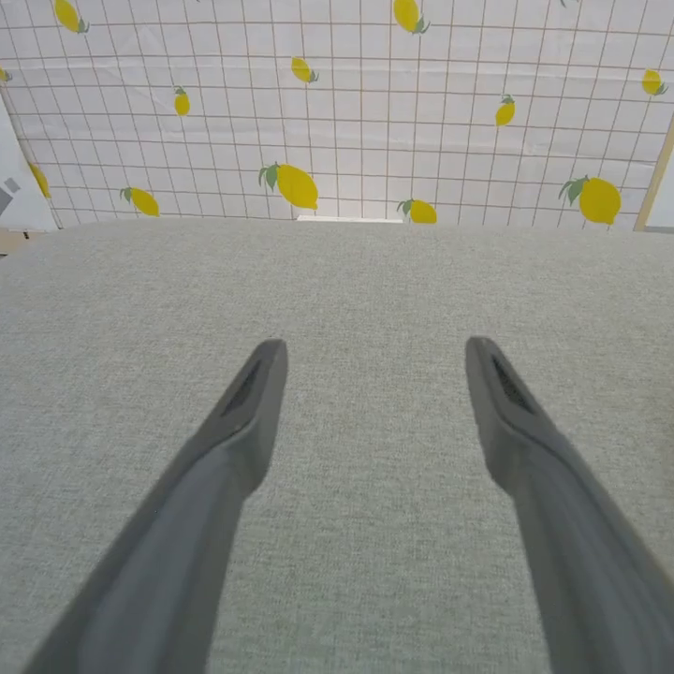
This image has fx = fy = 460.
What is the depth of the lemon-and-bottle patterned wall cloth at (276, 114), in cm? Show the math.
True size: about 124.1 cm
Opposite edges: (10, 114), (673, 114)
Apparent size = 673 - 10 = 663 px
Depth = focal length * true size / apparent size = 460 * 124.1 / 663 = 86.1 cm
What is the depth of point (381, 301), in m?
0.295
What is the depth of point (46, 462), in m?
0.204
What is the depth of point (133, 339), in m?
0.272
